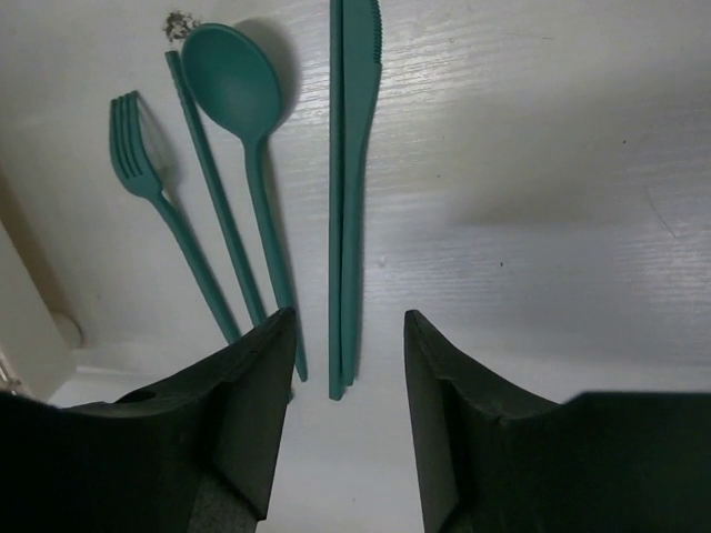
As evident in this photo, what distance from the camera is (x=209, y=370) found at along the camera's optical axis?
0.295 feet

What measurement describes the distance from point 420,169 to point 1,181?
0.831ft

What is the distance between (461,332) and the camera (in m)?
0.20

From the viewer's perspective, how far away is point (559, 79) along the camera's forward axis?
5.63 inches

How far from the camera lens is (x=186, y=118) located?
7.59 inches

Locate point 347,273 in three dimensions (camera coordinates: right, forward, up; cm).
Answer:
(-0.8, 20.0, -0.5)

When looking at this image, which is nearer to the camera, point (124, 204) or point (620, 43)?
point (620, 43)

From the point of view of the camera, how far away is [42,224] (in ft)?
0.86

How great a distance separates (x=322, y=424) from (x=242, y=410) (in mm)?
183

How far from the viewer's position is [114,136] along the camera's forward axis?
0.20 m

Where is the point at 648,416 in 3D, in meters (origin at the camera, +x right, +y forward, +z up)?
(0.021, 0.032, -0.011)

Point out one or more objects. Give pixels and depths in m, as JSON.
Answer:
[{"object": "knife", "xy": [353, 167], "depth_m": 0.179}, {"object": "thin stick", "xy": [211, 178], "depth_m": 0.203}, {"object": "spoon", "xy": [231, 83], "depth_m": 0.169}, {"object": "fork", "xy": [139, 156], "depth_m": 0.200}]

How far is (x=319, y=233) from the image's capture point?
7.86 inches

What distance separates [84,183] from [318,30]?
0.16 metres

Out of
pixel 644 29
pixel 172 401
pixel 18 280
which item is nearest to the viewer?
pixel 172 401

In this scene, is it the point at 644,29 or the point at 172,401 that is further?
the point at 644,29

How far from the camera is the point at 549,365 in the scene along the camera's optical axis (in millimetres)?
190

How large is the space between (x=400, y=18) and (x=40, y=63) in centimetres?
18.1
